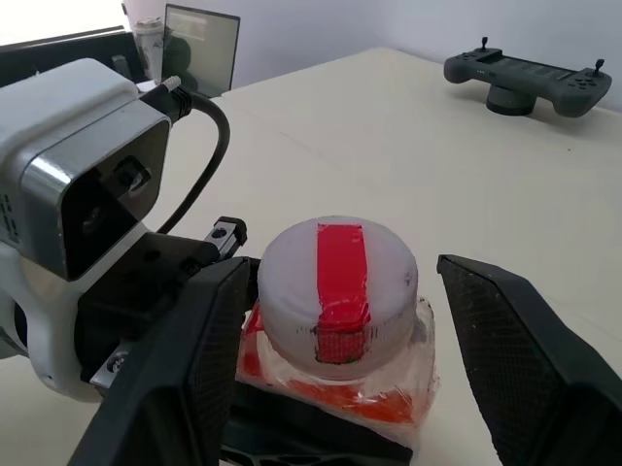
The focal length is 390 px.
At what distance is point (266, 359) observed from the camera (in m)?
0.101

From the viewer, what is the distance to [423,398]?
103 millimetres

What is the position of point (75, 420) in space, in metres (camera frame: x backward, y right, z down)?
(-0.236, -0.144, 0.117)

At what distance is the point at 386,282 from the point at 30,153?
0.084 meters

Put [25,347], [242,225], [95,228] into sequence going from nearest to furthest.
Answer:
[95,228] < [25,347] < [242,225]

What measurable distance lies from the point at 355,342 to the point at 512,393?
31 mm

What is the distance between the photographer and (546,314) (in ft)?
0.221

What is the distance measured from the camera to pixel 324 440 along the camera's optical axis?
0.099 metres

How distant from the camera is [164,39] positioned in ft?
3.247

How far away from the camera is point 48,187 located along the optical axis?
0.270 feet

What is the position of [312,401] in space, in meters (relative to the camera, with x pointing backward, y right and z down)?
(-0.099, 0.002, 0.044)

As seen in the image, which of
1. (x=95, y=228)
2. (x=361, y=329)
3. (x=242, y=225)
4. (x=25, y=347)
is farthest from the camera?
(x=242, y=225)

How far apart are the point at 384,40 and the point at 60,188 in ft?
2.757

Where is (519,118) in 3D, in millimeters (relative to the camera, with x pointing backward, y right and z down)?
(-523, 294, -158)

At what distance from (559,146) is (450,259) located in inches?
18.44

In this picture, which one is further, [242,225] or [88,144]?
[242,225]

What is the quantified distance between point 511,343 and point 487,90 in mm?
640

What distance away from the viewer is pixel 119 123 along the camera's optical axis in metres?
0.097

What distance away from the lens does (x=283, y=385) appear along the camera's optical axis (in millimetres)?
99

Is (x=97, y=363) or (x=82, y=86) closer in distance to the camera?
(x=82, y=86)

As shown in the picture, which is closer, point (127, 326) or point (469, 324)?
point (469, 324)

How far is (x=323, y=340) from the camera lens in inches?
3.30

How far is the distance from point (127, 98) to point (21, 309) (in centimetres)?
8.0
